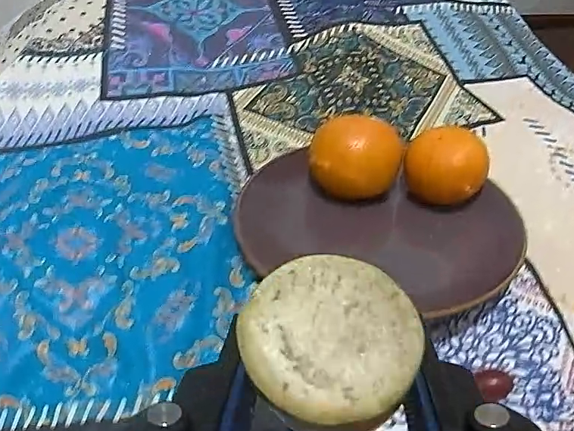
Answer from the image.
1. Hit the brown plate at column 453, row 257 sideways toward the farthest side edge of the frame. Which way is that, left or right?
left
2. Which direction of camera yaw, right or left, would bring the brown plate at column 453, row 257 closer to the middle of the image?
right
